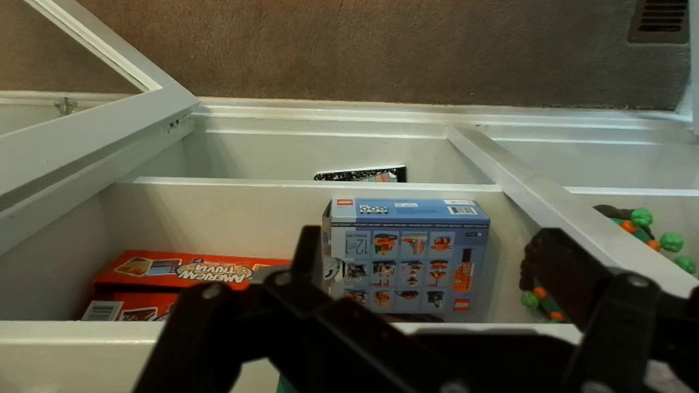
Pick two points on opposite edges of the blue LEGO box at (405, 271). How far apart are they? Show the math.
Physical span ≈ 14.9 cm
Endpoints: (404, 314), (407, 198)
Span in pixels = √((407 - 404)² + (314 - 198)²) = 116 px
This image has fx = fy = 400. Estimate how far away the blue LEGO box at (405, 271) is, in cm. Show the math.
Depth = focal length × physical span / span in pixels = 400 × 14.9 / 116 = 51.4 cm
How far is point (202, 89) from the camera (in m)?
0.865
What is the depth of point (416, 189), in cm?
52.1
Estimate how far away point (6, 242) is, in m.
0.336
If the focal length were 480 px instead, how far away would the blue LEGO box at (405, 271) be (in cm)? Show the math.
Depth = focal length × physical span / span in pixels = 480 × 14.9 / 116 = 61.7 cm
